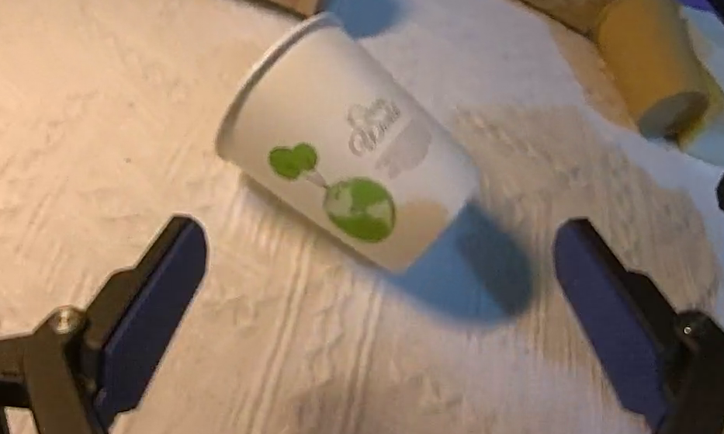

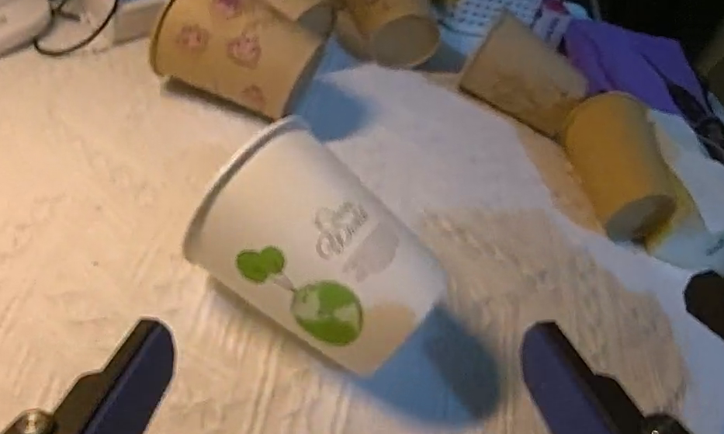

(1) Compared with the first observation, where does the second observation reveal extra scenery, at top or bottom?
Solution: Top
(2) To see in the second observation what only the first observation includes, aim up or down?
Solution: Down
